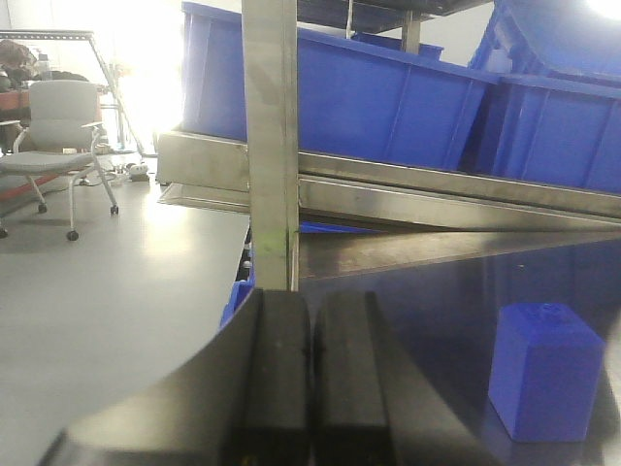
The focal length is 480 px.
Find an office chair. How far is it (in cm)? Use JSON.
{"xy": [52, 126], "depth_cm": 307.1}
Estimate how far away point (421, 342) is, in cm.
39.1
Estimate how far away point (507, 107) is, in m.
0.697
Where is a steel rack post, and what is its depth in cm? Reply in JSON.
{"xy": [270, 147], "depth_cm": 59.7}
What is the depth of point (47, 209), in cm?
304.5
